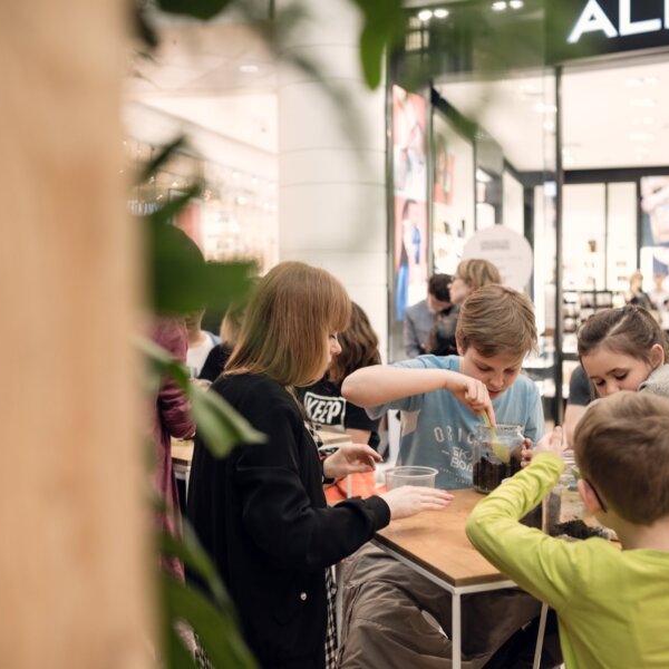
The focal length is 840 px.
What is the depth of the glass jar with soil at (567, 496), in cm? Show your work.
Endpoints: (566, 450), (605, 537)
Actual size ≈ 23.2 cm
Size in the image = √((605 − 566)² + (537 − 450)²) = 95 px
Depth = focal length × actual size ÷ size in the image = 840 × 23.2 ÷ 95 = 205.1 cm
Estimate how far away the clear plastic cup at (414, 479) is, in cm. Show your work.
Endpoints: (384, 477), (437, 475)
Actual size ≈ 13.9 cm
Size in the image = √((437 − 384)² + (477 − 475)²) = 53 px
Depth = focal length × actual size ÷ size in the image = 840 × 13.9 ÷ 53 = 220.3 cm
